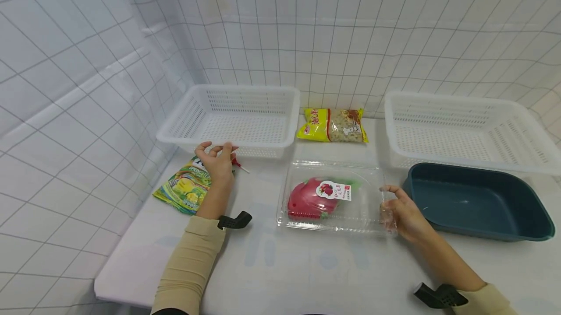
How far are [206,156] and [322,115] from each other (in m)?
0.35

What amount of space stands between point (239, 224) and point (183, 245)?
103 mm

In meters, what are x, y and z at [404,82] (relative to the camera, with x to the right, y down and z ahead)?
(0.320, -0.233, 0.583)

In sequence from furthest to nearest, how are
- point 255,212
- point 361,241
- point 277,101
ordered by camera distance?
point 277,101
point 255,212
point 361,241

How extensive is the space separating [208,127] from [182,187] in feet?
0.79

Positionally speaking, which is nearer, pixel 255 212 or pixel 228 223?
pixel 228 223

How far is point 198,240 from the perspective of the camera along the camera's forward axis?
0.38 m

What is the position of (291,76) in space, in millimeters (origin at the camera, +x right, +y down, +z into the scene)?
(7, -262, 607)

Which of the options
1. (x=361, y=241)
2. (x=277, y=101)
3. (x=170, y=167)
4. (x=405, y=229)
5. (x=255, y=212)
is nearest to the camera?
(x=405, y=229)

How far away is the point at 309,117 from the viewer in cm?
64.0

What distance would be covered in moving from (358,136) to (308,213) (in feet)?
1.01

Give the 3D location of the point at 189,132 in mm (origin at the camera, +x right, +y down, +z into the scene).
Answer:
(-296, -84, 622)

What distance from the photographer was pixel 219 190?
0.43 metres

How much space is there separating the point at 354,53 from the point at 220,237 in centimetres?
56.4

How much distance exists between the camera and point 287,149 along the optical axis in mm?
599

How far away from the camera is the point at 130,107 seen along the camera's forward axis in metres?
0.41

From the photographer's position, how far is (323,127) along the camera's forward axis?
60.8 centimetres

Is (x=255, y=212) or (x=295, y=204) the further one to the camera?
(x=255, y=212)

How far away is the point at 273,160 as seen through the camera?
57.6cm

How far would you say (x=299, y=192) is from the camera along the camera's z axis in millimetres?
426

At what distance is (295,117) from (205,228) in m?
0.37

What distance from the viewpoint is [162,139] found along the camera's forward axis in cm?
52.7

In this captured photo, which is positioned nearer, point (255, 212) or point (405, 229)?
point (405, 229)
